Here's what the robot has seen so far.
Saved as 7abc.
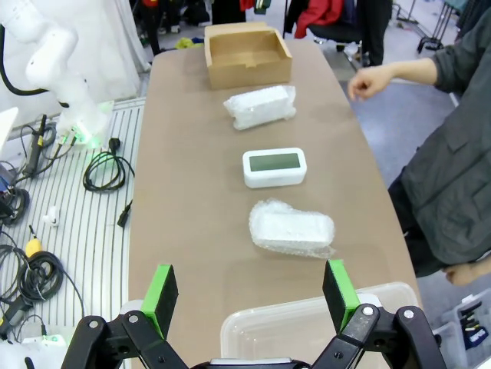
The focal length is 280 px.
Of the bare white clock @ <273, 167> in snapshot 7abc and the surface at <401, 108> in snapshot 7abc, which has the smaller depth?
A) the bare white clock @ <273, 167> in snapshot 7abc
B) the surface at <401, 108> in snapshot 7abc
A) the bare white clock @ <273, 167> in snapshot 7abc
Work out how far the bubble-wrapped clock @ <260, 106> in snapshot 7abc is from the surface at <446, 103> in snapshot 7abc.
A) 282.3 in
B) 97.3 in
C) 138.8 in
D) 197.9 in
B) 97.3 in
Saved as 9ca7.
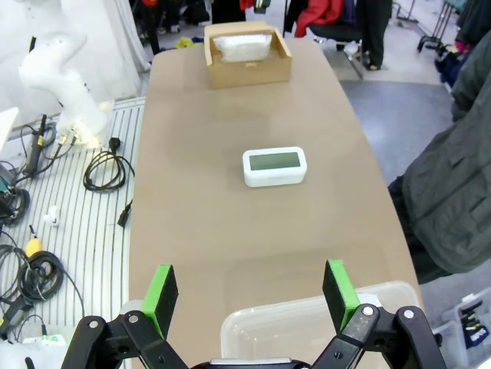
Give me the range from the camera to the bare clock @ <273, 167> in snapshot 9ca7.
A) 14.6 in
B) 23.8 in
B) 23.8 in
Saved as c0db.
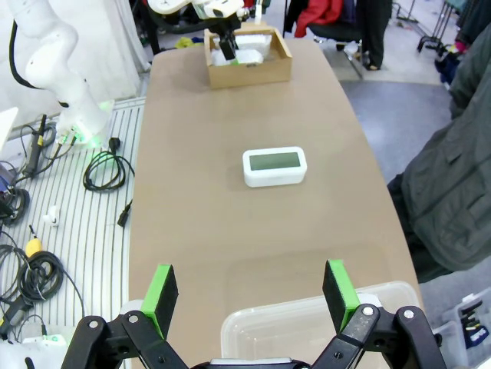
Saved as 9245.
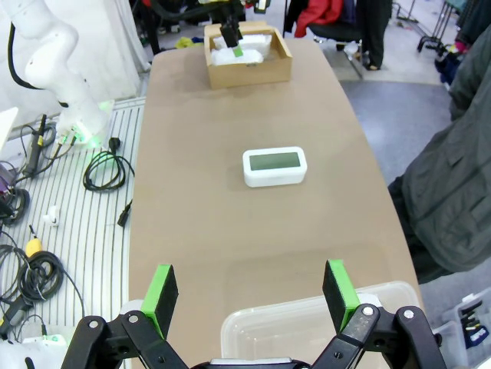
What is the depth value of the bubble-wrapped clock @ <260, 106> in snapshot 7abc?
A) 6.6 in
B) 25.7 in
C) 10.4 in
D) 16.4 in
B) 25.7 in
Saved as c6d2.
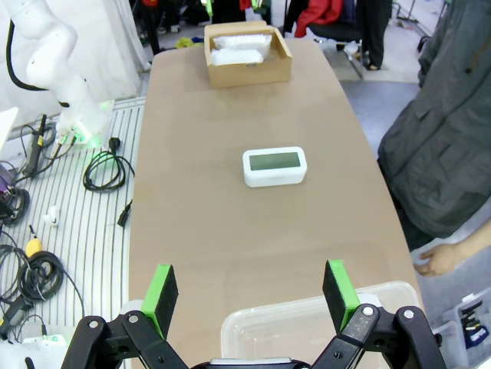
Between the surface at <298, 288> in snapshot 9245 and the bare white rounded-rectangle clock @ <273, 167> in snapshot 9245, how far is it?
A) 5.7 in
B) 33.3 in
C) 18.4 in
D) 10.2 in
D) 10.2 in
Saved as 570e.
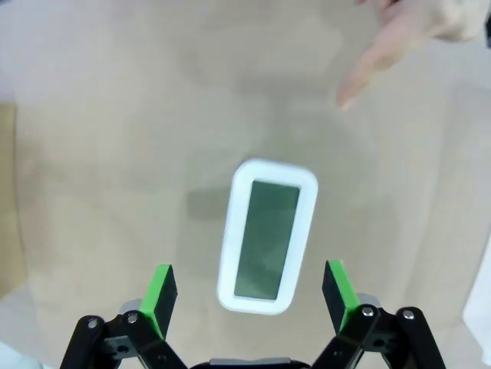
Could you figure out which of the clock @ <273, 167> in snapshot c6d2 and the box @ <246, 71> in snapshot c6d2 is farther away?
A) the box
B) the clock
A) the box
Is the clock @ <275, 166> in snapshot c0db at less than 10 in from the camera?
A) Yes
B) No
B) No
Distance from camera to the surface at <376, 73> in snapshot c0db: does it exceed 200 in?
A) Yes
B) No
B) No
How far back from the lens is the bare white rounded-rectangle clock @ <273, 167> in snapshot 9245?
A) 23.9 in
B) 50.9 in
A) 23.9 in
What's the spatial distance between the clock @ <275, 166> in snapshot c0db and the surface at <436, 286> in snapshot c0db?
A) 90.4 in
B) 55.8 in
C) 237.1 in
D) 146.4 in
B) 55.8 in
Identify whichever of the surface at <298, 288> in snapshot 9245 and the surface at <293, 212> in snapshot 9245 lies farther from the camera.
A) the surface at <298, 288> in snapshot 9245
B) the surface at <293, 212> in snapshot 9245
B) the surface at <293, 212> in snapshot 9245
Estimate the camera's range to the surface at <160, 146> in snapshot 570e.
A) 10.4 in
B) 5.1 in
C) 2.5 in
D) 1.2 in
A) 10.4 in
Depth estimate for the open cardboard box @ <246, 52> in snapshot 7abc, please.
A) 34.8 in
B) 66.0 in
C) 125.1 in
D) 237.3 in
A) 34.8 in
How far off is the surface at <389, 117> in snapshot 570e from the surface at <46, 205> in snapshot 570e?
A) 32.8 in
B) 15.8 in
B) 15.8 in
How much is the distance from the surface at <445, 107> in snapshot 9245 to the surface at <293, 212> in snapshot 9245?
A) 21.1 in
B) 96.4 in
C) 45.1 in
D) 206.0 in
B) 96.4 in
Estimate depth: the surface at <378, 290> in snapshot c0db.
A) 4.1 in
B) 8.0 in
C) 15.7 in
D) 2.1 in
C) 15.7 in
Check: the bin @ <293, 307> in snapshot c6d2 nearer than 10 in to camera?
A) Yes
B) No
B) No
